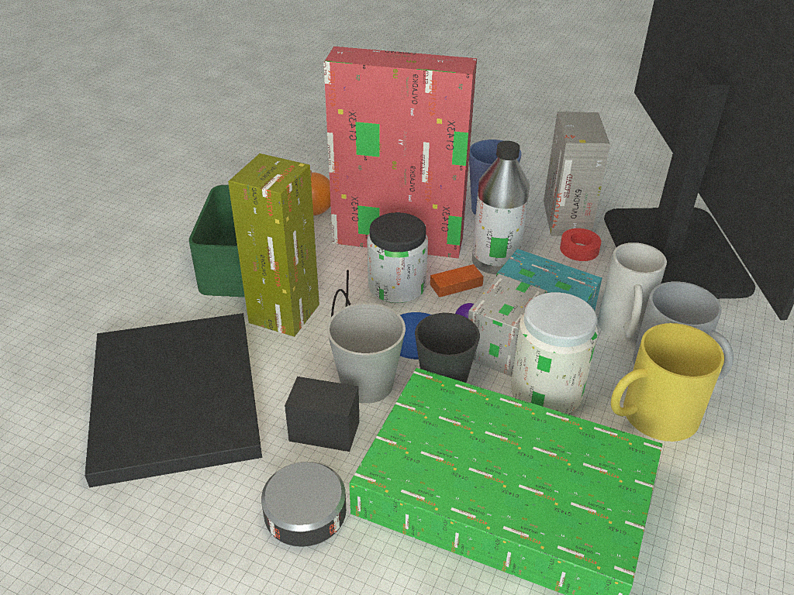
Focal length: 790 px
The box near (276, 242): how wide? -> 9.7 cm
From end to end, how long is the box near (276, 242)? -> 23.0 cm
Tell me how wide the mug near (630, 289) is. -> 5.5 cm
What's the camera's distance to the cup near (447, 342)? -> 95.9 cm
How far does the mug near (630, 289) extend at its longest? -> 12.7 cm
